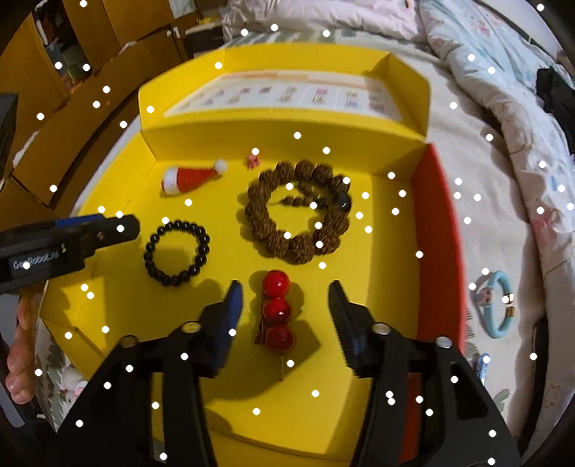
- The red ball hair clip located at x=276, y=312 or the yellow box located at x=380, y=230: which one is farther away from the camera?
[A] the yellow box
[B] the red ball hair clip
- A
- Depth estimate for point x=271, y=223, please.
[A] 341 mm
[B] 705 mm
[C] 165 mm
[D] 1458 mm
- C
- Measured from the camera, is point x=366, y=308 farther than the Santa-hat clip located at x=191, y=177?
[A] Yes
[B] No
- B
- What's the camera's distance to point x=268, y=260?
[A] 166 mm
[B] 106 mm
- A
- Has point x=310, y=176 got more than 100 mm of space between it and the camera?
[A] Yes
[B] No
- A
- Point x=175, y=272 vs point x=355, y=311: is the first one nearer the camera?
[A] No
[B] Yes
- A
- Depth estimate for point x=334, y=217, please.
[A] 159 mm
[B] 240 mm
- A
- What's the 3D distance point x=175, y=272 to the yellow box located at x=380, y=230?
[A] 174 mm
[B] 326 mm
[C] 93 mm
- A
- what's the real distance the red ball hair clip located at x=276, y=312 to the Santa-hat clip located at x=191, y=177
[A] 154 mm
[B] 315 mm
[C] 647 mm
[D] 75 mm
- A
